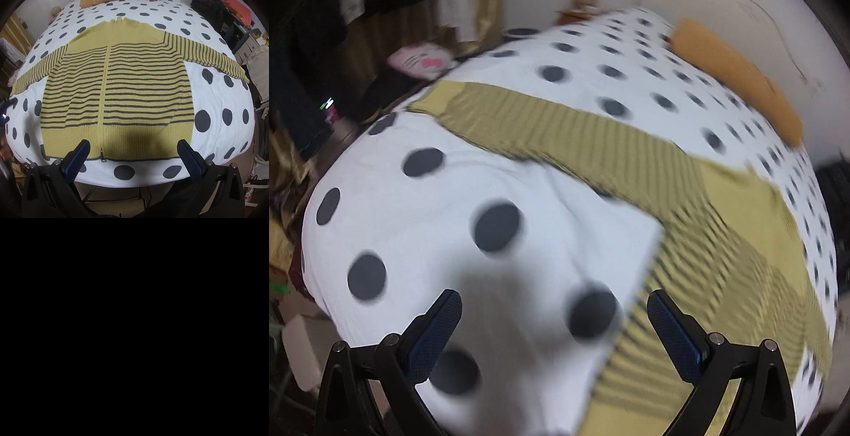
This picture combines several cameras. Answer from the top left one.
- For this image, determine the depth of the spot at pixel (119, 110). Roughly is fine.
- Approximately 26 centimetres.
- i need the depth for the spot at pixel (152, 163)
Roughly is fine.
- Approximately 25 centimetres.
- I'd like the distance from the camera to the striped cardigan at (117, 87). Roughly is fine.
- Approximately 28 centimetres.
